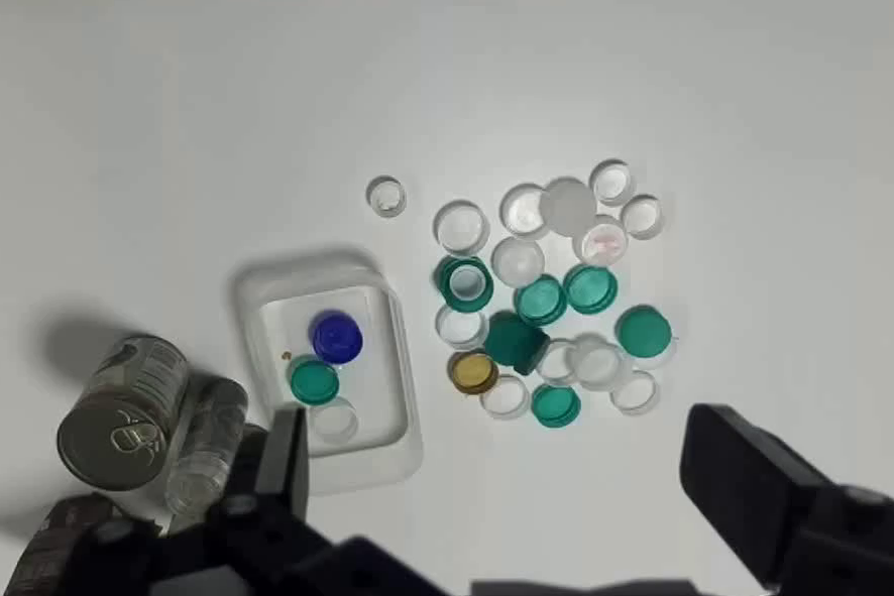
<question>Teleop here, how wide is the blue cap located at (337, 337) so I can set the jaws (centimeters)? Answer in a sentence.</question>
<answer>The real width of the blue cap located at (337, 337) is roughly 4.2 cm.</answer>
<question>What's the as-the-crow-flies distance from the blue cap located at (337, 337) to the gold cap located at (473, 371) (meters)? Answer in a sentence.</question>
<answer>Measured point to point, the blue cap located at (337, 337) and the gold cap located at (473, 371) are 0.120 m apart.</answer>
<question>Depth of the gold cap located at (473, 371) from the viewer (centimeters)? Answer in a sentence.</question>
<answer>The camera sees the gold cap located at (473, 371) at a depth of 58.3 cm.</answer>
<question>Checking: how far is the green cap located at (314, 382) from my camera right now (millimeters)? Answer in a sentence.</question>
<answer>The camera sees the green cap located at (314, 382) at a depth of 573 mm.</answer>
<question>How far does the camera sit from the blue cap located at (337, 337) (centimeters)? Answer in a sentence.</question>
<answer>The estimated depth of the blue cap located at (337, 337) from the camera is 55.7 cm.</answer>
